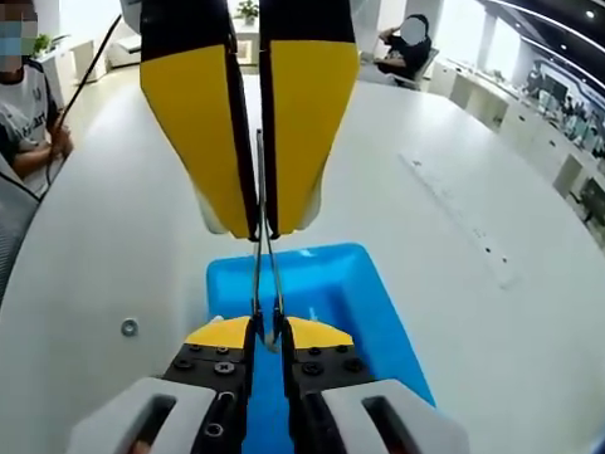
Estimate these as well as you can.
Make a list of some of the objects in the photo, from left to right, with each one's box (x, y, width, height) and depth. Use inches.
1. metal nut: [121, 318, 17, 19], 7.0 in
2. gray mesh chair: [394, 48, 45, 43], 70.2 in

